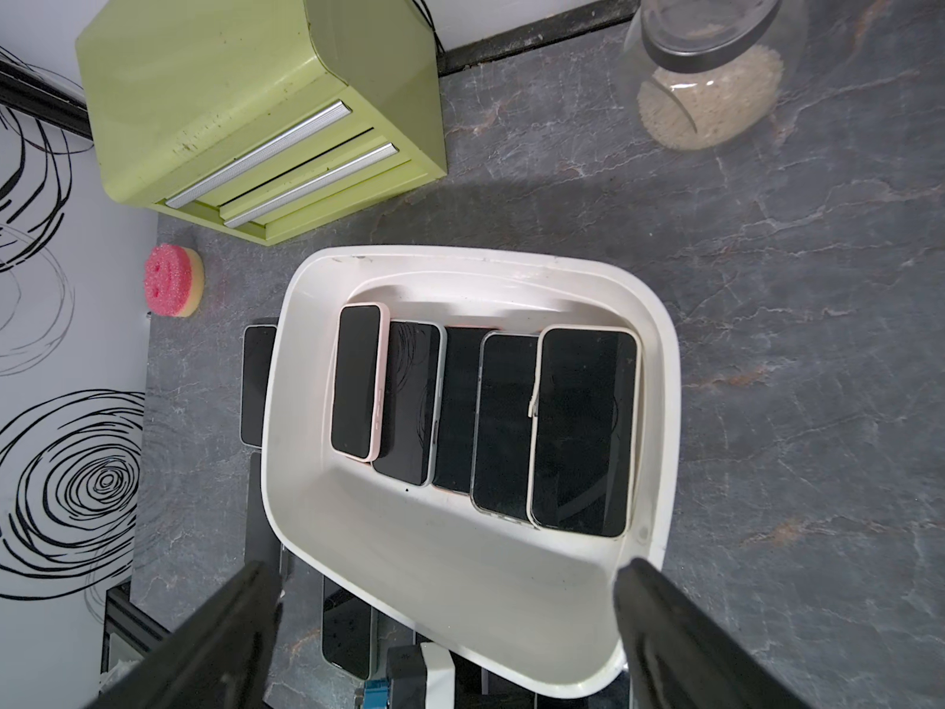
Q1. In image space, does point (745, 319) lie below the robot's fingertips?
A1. no

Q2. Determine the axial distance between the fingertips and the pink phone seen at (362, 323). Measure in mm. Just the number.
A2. 318

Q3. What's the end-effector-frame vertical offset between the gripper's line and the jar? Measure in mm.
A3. up: 126

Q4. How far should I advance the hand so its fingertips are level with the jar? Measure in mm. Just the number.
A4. 199

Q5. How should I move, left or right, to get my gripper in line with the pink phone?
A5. left

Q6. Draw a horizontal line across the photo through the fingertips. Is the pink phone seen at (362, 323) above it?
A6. yes

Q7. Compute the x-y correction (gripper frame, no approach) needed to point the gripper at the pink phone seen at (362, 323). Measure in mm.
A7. left: 92 and down: 71

